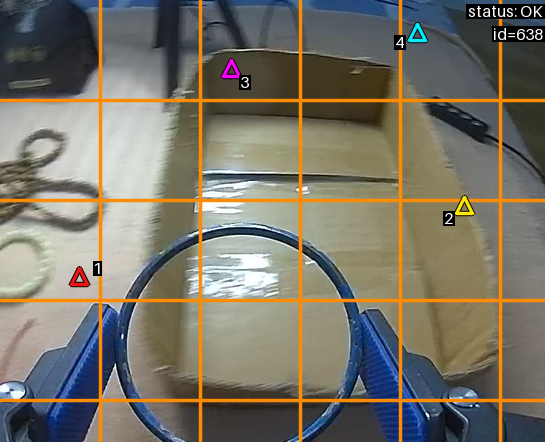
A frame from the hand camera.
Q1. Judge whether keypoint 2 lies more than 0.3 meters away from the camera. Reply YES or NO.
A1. NO

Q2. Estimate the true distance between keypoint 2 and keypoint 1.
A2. 0.246 meters

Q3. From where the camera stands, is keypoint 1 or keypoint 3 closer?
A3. keypoint 1

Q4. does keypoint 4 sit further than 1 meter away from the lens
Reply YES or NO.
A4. NO

